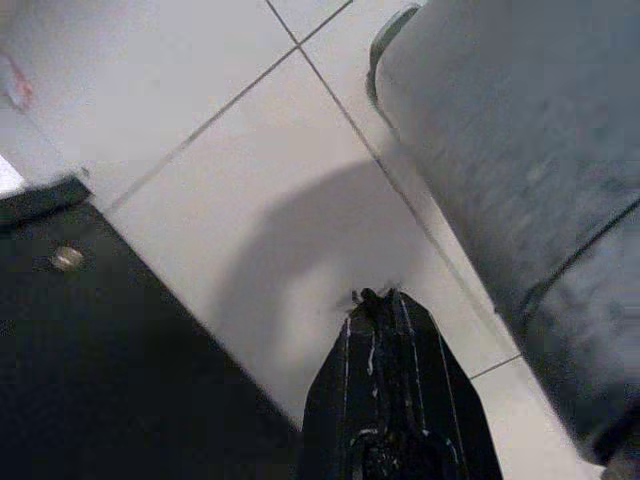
Straight-line distance, the surface at (343, 57) to the surface at (76, 185): 46.5 cm.
The actual distance between the surface at (307, 151) and the surface at (371, 207) is close to 12.7 cm.
The actual distance between the surface at (258, 81) and the surface at (431, 456) is close to 57.3 cm.
Out of the surface at (431, 456) and the surface at (76, 185), the one further from the camera is the surface at (76, 185).
The z-distance from the camera to the surface at (307, 151) is 60.3 cm.
Between the surface at (131, 180) and the surface at (343, 57), the one that comes first in depth is the surface at (343, 57).
Measured from the camera, the surface at (258, 81) is 56.7 cm away.
The picture puts the surface at (371, 207) at a depth of 61.5 cm.
